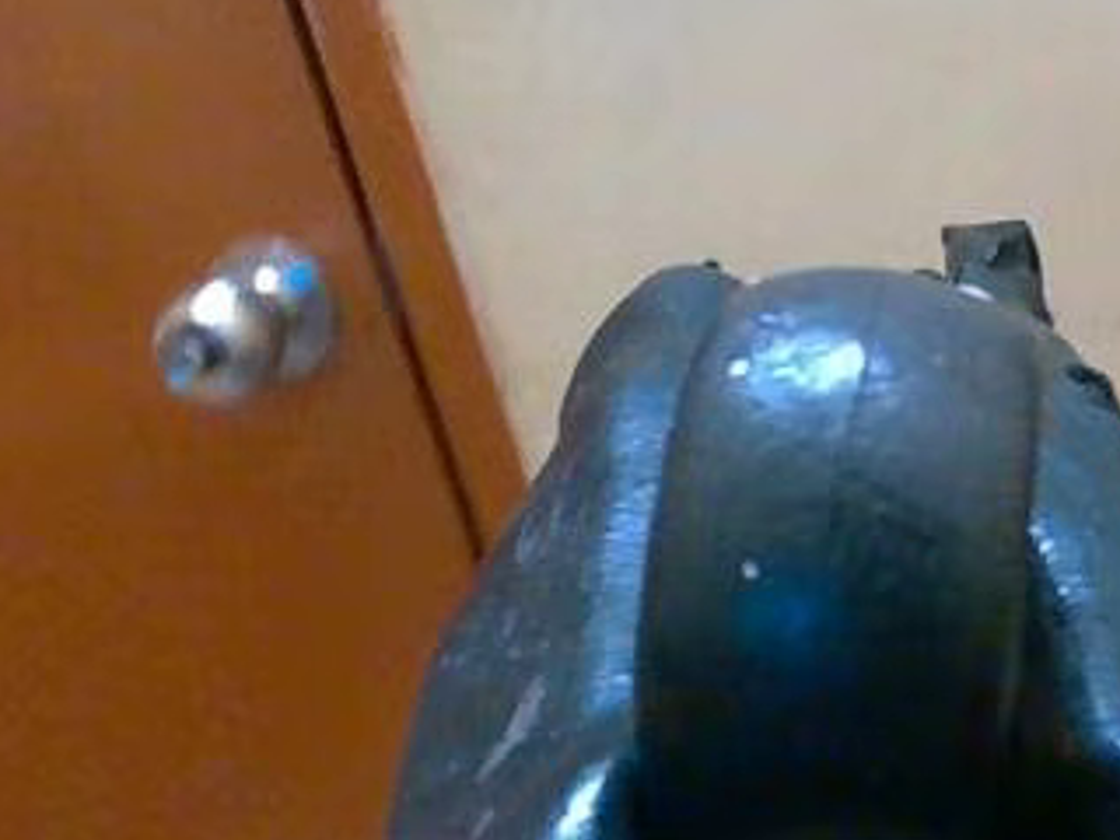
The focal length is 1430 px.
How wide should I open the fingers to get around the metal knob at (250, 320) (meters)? Approximately 0.057 m.
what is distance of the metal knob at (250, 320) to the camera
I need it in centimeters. Approximately 58.4 cm.
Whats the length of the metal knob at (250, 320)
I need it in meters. Approximately 0.079 m.
